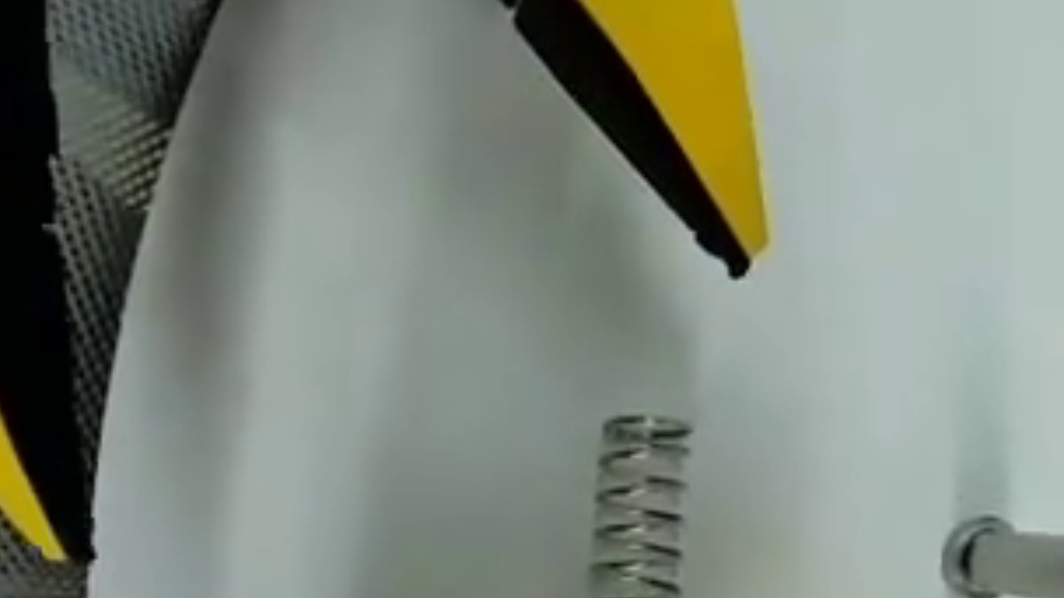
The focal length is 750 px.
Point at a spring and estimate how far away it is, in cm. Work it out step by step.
Location: (642, 536)
Edge pixels: (588, 560), (679, 568)
Span in the image = √((679 − 588)² + (568 − 560)²) = 91 px
Real span ≈ 1.6 cm
Distance from the camera = focal length × real span ÷ span in the image = 750 × 1.6 ÷ 91 = 13.2 cm
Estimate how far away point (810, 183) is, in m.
0.148
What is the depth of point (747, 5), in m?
0.160
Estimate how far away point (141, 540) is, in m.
0.133
